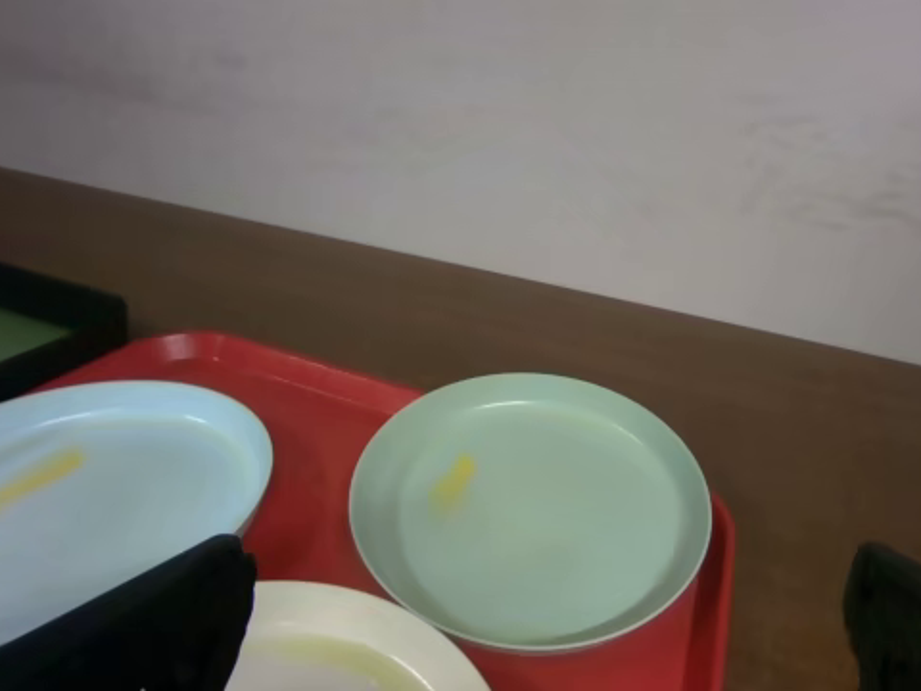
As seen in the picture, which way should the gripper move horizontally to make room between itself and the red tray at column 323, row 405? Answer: right
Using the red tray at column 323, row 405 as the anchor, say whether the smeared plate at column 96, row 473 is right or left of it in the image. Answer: left
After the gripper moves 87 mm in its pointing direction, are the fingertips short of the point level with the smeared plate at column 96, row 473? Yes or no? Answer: yes
